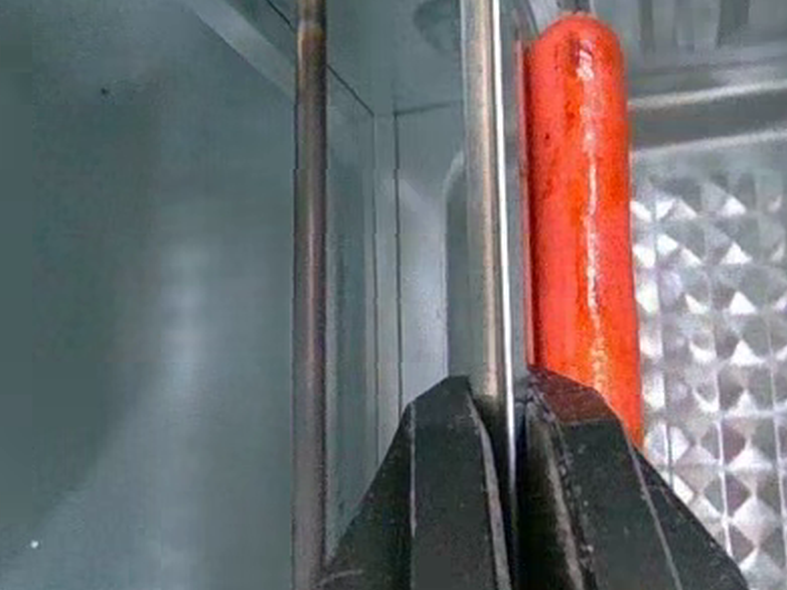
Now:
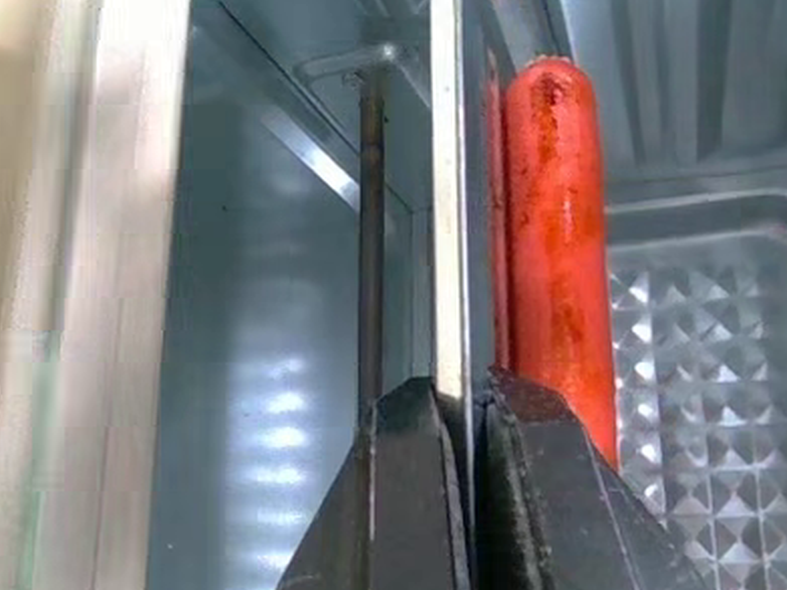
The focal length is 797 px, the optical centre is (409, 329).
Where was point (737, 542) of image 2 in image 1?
[751, 498]
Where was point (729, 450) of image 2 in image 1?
[744, 392]
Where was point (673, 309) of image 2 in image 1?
[680, 227]
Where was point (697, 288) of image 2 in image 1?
[709, 202]
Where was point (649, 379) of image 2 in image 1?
[652, 311]
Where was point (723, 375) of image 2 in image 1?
[738, 305]
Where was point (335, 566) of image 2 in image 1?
on the gripper
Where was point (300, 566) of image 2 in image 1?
on the gripper
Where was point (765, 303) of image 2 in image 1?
out of view
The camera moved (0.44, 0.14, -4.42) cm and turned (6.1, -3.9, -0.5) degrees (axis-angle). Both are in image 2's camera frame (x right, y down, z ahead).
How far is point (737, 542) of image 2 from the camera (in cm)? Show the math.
Match in image 1: (751, 498)
Lens distortion: small
Without the rotation = (751, 498) rotated by (-6.1, 3.9, 0.5) degrees = (827, 600)
Shift in x = 827 - 737 = 90 px
Pixels from centre = 827 - 409 = 418 px
Depth = (focal length * move right - pixels from centre * move ahead) / shift = (797 * 0.44 - 418 * (-4.42)) / 90 = (350.68 - (-1847.56)) / 90 = 2198.24 / 90 = 24.4 cm
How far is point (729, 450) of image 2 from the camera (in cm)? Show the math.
Match in image 1: (744, 392)
Lens distortion: small
Without the rotation = (744, 392) rotated by (-6.1, 3.9, 0.5) degrees = (814, 485)
Shift in x = 814 - 729 = 85 px
Pixels from centre = 814 - 409 = 405 px
Depth = (focal length * move right - pixels from centre * move ahead) / shift = (797 * 0.44 - 405 * (-4.42)) / 85 = (350.68 - (-1790.1)) / 85 = 2140.78 / 85 = 25.2 cm
